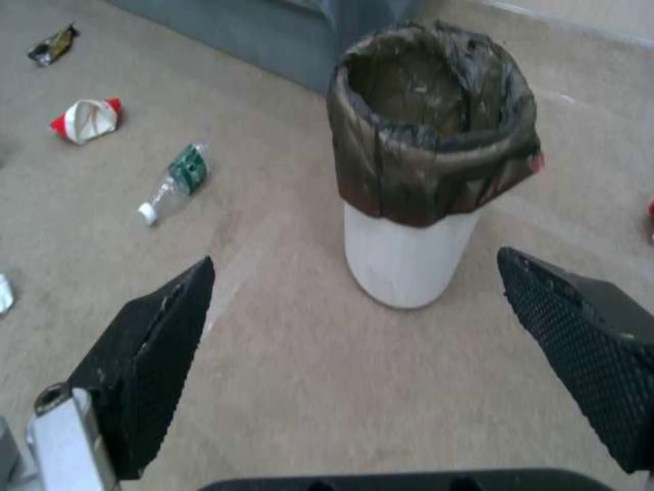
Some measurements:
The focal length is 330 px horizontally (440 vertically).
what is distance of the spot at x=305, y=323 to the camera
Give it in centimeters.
Approximately 51.7 cm.
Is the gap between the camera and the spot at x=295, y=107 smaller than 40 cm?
Nope.
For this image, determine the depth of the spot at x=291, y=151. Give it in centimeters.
Approximately 75.7 cm.
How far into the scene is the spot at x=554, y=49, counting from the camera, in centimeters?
Approximately 110.3 cm.
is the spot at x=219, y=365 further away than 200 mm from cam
Yep.
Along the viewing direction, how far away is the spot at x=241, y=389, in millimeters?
Approximately 460 mm.
